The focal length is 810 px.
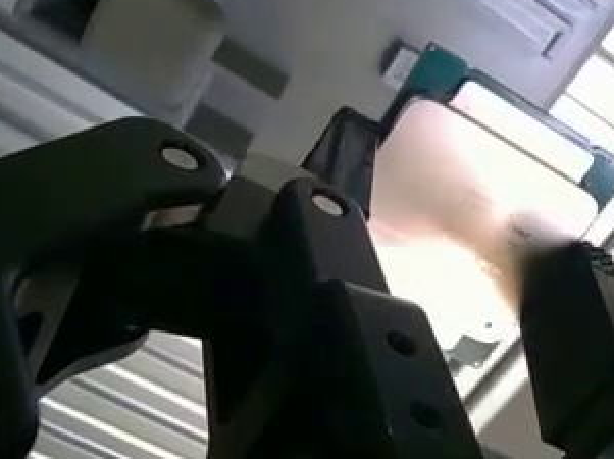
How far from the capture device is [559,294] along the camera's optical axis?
0.142m

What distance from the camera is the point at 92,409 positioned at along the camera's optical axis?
0.467 meters

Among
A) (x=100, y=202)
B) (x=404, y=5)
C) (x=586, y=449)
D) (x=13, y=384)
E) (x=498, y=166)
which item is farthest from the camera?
(x=404, y=5)

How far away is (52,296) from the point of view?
92 millimetres

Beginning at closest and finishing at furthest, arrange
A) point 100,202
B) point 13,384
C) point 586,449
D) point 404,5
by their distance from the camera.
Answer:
1. point 13,384
2. point 100,202
3. point 586,449
4. point 404,5

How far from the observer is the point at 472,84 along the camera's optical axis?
13.4 cm

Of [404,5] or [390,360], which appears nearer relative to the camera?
[390,360]

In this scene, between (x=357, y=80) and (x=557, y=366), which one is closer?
(x=557, y=366)

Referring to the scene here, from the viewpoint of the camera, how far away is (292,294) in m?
0.097

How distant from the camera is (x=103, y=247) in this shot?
99 millimetres

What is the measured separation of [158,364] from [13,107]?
0.494 ft

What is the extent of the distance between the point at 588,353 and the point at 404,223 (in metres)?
0.040

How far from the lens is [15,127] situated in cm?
39.5

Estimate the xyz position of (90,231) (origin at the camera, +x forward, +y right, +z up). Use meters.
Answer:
(0.093, -0.023, 0.000)

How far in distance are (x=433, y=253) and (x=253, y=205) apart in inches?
1.78

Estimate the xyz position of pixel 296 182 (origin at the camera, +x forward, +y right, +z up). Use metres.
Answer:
(0.114, -0.001, 0.006)

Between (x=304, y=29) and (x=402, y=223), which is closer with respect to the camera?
(x=402, y=223)

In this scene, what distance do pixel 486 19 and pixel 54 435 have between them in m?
0.329

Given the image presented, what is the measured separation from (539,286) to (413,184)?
32mm

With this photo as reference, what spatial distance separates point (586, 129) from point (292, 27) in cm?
14.4

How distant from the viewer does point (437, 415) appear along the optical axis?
0.256 ft

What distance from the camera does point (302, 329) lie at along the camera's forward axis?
0.091 meters

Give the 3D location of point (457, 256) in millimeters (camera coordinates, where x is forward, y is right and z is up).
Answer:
(148, 28, -5)
